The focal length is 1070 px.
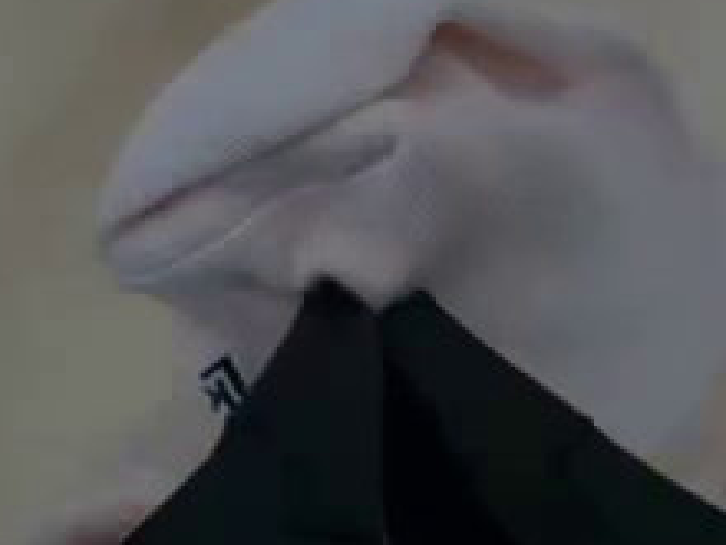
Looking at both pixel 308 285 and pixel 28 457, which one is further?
pixel 28 457

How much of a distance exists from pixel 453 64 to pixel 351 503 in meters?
0.06

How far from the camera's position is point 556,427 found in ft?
0.26

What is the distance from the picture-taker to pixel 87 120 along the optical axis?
28.6 cm

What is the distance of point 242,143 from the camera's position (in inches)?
4.01

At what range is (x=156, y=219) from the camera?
0.350 feet

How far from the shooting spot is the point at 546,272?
0.12m

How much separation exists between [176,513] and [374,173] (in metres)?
0.05

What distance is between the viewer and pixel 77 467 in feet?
0.95

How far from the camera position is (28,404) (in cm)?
28.9

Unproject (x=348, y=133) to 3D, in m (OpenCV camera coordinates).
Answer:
(-0.002, -0.013, 0.101)

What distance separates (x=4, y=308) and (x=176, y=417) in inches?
2.19

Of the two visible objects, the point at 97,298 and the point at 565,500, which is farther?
the point at 97,298

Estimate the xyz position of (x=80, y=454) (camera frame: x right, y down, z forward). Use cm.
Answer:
(-7.7, 4.9, 29.0)

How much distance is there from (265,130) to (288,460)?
0.04 m

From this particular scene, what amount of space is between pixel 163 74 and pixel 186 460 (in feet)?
0.34

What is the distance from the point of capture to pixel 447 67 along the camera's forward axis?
108mm

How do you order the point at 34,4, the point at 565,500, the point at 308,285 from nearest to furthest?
the point at 565,500 < the point at 308,285 < the point at 34,4

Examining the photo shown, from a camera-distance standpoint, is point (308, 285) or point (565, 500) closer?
point (565, 500)

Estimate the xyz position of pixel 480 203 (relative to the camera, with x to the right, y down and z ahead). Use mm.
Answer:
(11, -7, 108)

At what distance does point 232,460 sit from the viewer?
0.232ft

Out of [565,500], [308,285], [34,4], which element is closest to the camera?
[565,500]

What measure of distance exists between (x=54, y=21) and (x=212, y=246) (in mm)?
206
